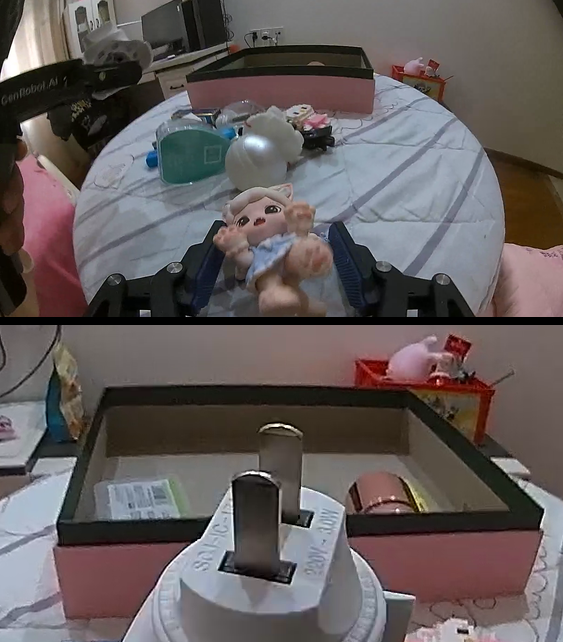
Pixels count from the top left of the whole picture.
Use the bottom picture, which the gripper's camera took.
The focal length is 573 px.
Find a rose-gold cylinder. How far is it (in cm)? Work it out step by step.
Location: (382, 493)
Opposite edges: (348, 493), (411, 493)
Span in the image = 411 - 348 = 63 px
Physical span ≈ 4.0 cm
Depth = focal length × physical span / span in the image = 573 × 4.0 / 63 = 36.4 cm
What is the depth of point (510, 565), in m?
0.310
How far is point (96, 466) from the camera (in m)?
0.396
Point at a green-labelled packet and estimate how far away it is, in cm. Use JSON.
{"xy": [141, 499], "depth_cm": 34.2}
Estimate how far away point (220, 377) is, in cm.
144.7
